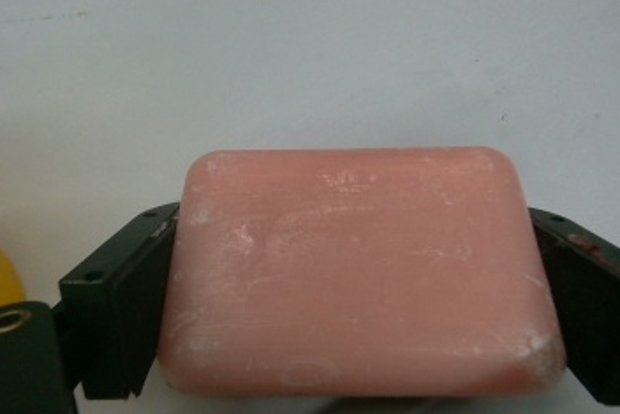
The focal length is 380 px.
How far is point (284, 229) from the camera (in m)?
0.07
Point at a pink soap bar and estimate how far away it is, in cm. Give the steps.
Location: (358, 286)
Endpoints: (171, 272), (543, 272)
Span in the image = 543 - 171 = 372 px
True span ≈ 7.1 cm
Depth = focal length × true span / span in the image = 380 × 7.1 / 372 = 7.3 cm
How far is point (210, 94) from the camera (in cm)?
13.5
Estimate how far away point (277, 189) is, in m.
0.08
